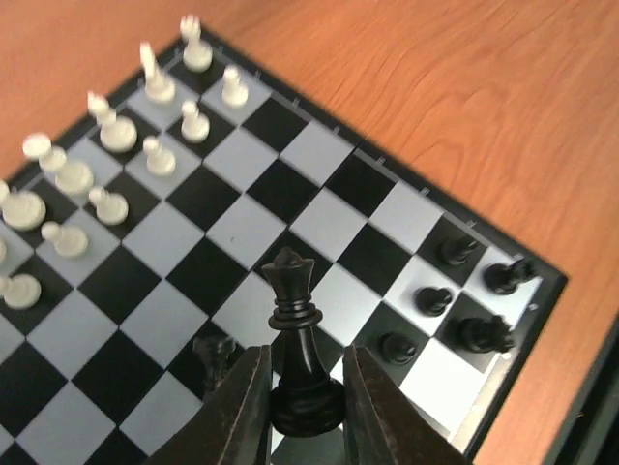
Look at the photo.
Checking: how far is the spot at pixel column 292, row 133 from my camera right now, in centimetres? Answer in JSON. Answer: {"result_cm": 22.9}
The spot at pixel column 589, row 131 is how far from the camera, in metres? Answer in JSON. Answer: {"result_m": 0.262}
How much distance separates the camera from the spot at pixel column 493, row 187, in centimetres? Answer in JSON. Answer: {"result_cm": 24.3}
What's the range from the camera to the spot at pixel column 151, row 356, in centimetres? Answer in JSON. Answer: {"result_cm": 18.4}
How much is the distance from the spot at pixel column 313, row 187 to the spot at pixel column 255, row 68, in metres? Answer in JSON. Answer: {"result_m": 0.092}
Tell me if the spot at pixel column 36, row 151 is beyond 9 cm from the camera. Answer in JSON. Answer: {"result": true}
